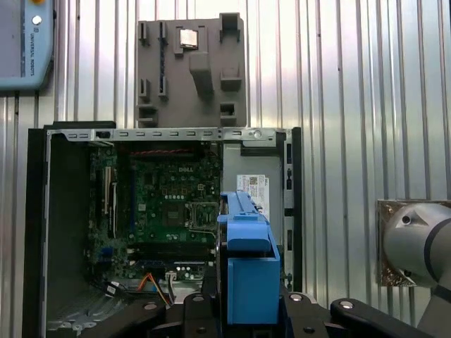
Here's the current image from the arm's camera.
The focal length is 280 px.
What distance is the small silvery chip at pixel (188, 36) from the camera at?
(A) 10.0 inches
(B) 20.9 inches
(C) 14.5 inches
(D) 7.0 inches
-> (B)
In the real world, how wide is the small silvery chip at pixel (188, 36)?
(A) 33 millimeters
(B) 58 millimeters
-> (A)
